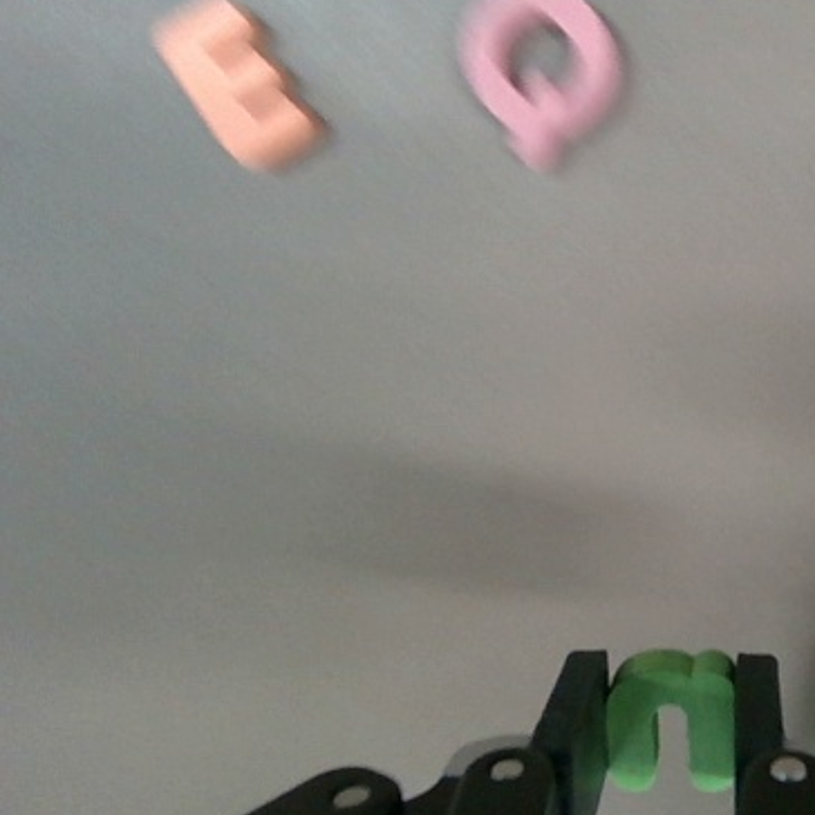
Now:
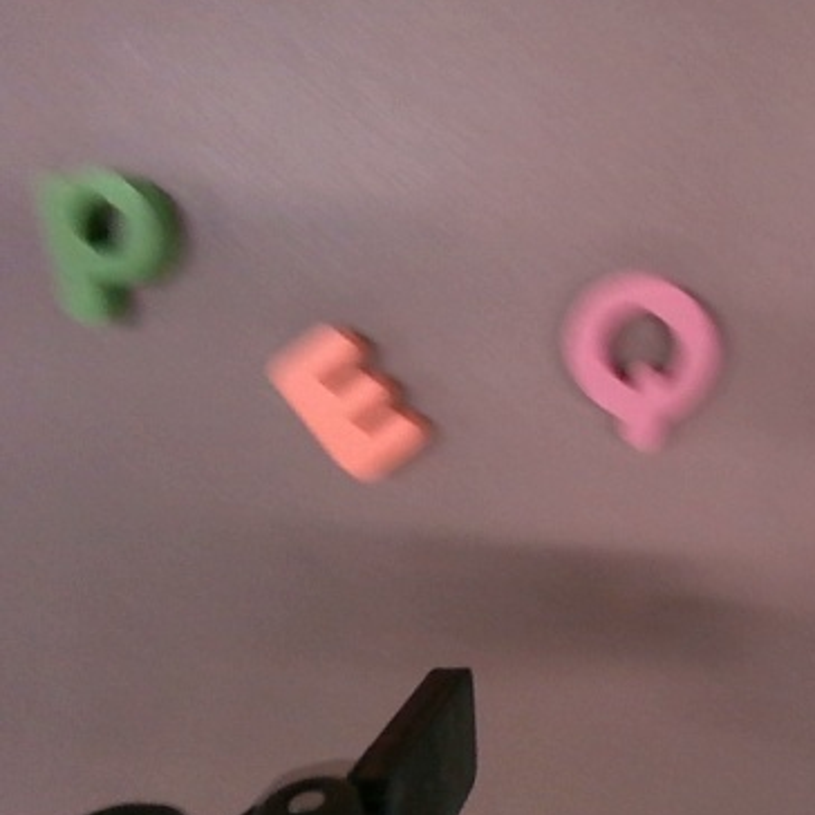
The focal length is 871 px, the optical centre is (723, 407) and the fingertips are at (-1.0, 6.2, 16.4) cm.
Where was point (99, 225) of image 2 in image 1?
out of view
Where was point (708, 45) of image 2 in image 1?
out of view
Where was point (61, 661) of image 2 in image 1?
out of view
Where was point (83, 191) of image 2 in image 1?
out of view
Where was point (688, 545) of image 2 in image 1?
[573, 274]
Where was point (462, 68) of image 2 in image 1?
out of view
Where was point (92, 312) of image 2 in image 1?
out of view
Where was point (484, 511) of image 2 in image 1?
[370, 217]
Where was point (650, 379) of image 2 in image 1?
[546, 93]
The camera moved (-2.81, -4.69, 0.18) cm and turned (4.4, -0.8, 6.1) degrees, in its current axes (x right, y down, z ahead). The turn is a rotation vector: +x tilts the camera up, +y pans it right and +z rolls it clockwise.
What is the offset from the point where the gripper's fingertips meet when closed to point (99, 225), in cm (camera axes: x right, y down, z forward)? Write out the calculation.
In image 1: out of view, so can't triangulate
Depth by eye ~ 19.7 cm
Right of the camera ~ -14.3 cm
Down from the camera ~ -4.2 cm
Offset = (right, down, depth) - fingertips = (-14.3, -4.2, 19.7) - (-1.0, 6.2, 16.4) = (-13.3, -10.4, 3.3) cm
Between the fingers? no
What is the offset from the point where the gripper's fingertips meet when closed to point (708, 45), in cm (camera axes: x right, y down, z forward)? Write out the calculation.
In image 1: out of view, so can't triangulate
Depth by eye ~ 19.4 cm
Right of the camera = (x - centre x) * depth / focal length = (708 - 723) * 19.4 / 871 = -0.3 cm
Down from the camera = (y - centre y) * depth / focal length = (45 - 407) * 19.4 / 871 = -8.1 cm
Offset = (right, down, depth) - fingertips = (-0.3, -8.1, 19.4) - (-1.0, 6.2, 16.4) = (0.7, -14.3, 3.0) cm
Between the fingers? no
